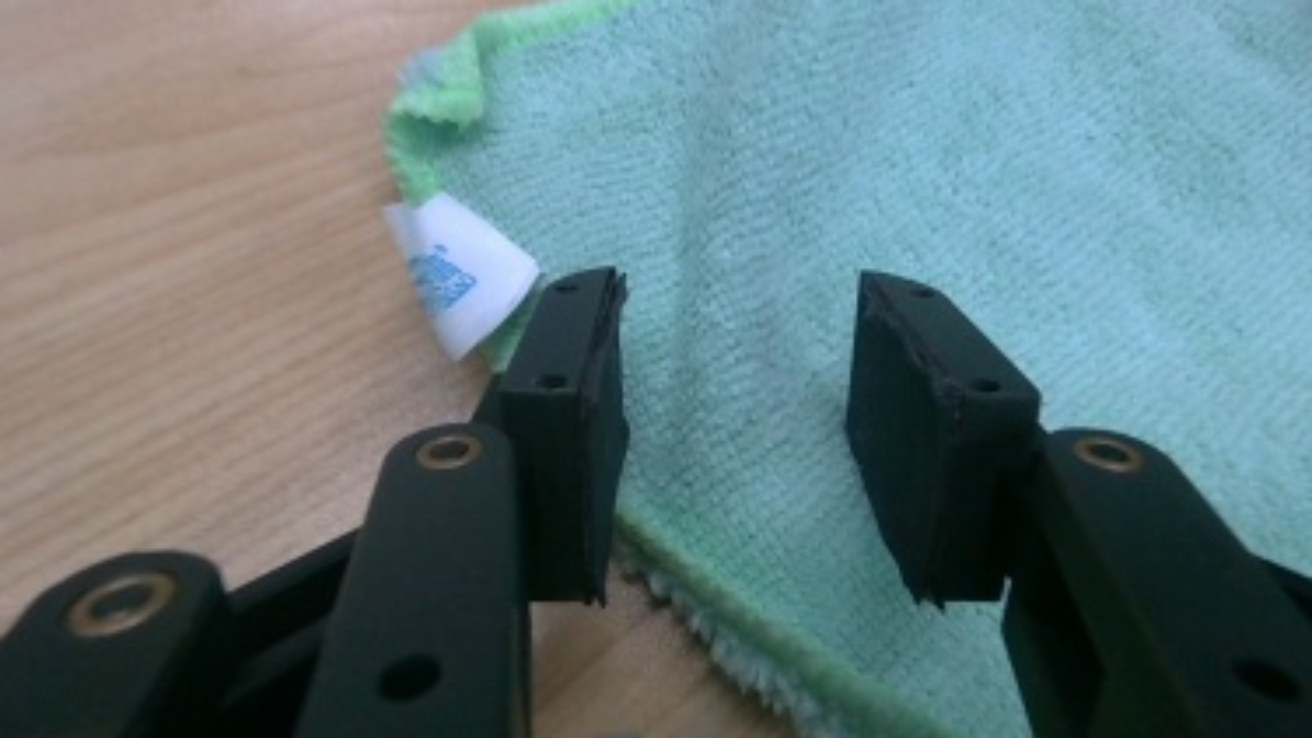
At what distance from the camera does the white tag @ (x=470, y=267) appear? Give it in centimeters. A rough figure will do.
10 centimeters

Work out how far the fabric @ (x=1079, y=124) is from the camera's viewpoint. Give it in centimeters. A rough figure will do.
13 centimeters

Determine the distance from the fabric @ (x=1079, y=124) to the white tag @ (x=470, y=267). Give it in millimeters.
108 millimeters

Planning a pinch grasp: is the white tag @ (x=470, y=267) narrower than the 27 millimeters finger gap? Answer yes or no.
yes

